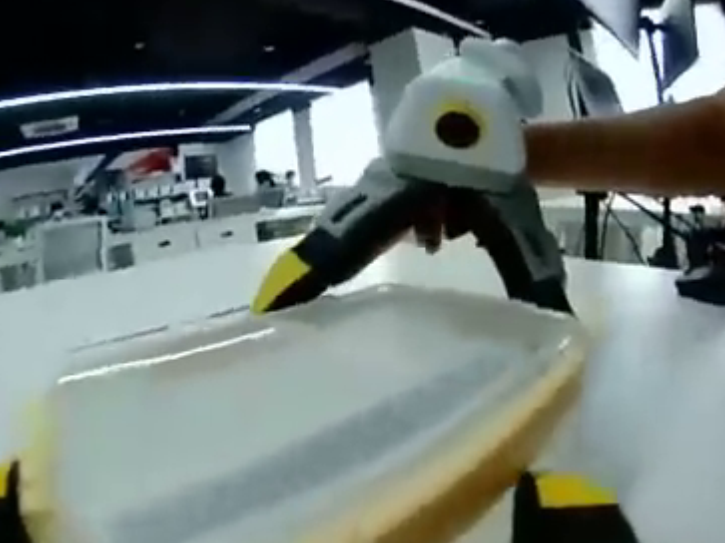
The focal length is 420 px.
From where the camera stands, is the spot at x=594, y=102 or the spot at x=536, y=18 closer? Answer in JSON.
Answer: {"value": "spot at x=594, y=102"}
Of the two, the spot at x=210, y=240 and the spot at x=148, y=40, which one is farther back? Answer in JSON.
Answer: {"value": "spot at x=148, y=40"}
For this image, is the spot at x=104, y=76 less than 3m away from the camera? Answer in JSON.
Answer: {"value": false}
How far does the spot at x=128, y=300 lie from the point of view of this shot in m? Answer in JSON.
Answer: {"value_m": 0.59}
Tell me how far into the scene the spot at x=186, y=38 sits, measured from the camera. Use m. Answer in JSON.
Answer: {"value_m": 3.43}
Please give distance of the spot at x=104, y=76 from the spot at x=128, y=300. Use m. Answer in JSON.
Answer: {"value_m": 4.47}
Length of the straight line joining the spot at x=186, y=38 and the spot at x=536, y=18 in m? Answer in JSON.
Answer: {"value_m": 3.89}
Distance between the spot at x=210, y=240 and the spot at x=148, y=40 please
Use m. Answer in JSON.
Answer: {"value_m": 2.44}
